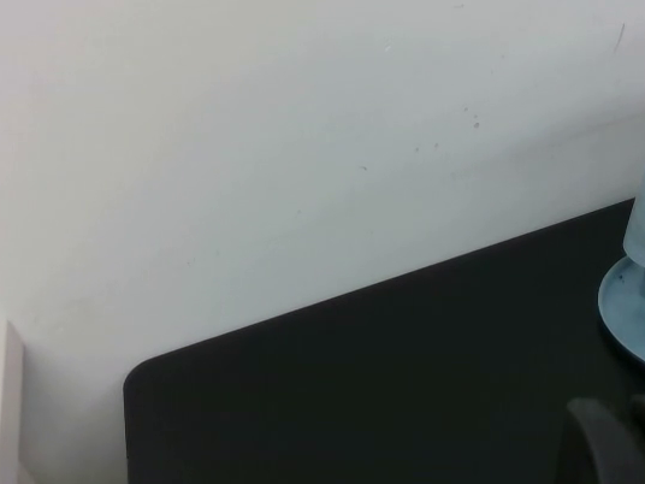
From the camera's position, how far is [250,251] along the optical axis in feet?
2.242

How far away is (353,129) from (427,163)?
0.286 feet

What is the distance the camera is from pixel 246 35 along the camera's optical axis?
22.54 inches

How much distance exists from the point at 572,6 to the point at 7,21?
0.452m

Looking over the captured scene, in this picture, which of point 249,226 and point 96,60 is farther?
point 249,226

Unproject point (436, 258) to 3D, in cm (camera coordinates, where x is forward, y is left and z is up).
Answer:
(75.6, -11.8, -1.7)

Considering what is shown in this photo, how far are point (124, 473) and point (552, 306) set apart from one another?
0.484 meters

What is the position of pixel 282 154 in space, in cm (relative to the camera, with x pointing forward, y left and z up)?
(63.8, 3.5, 7.6)

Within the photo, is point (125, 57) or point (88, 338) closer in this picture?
point (125, 57)

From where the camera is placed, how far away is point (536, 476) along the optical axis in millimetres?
532

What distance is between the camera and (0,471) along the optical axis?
54.7cm

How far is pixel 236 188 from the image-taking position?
644 millimetres

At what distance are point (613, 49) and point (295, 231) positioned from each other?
0.336 m

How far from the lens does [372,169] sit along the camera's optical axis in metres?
0.673

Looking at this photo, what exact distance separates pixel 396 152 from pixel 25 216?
12.63 inches

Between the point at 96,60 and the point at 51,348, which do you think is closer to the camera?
the point at 96,60

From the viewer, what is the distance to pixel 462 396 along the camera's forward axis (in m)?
0.604

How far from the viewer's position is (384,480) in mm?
553

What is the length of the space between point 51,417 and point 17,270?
17.6 centimetres

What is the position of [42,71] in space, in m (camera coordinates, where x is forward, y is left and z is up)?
(0.546, 0.203, 0.124)

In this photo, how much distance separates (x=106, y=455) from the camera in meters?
0.772
